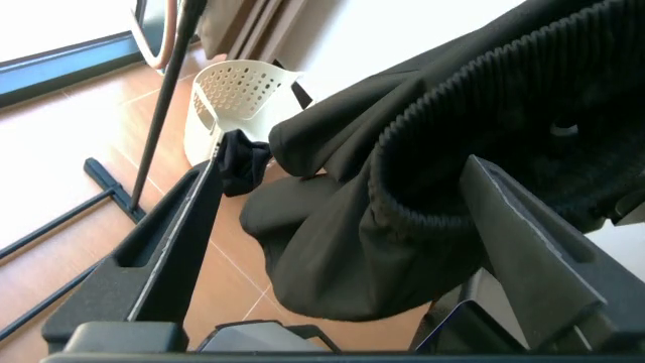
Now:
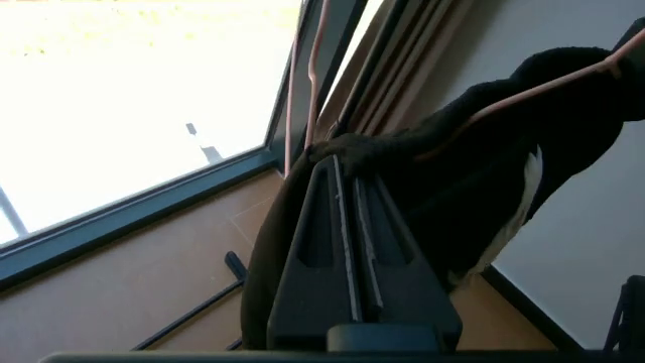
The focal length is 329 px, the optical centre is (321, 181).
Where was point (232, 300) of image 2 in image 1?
[98, 213]
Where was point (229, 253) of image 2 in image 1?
[88, 160]
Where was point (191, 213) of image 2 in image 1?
[30, 109]
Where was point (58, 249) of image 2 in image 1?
out of view
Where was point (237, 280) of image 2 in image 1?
[102, 191]
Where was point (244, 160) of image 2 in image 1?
[106, 45]
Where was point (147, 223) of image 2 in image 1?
out of view
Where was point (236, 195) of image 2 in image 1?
[97, 89]
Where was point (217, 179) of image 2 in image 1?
[66, 67]
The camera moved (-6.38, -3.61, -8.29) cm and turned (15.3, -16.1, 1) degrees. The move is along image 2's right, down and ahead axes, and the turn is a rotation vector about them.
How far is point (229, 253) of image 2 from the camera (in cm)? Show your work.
Same point in image 1: (88, 160)
Lens distortion: small
Corrected for the turn = (88, 160) rotated by (-15.3, 16.1, -1) degrees = (204, 249)
Disparity in x = 204 - 229 = -25 px
Pixels from centre = 204 - 321 = -117 px
Depth = (focal length * move right - pixels from centre * move ahead) / disparity = (329 * (-6.38) - (-117) * (-8.29)) / (-25) = (-2099.02 - 969.93) / (-25) = -3068.95 / (-25) = 122.8 cm
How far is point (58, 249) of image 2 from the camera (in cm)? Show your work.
Same point in image 1: out of view, so can't triangulate
Depth: about 105.0 cm
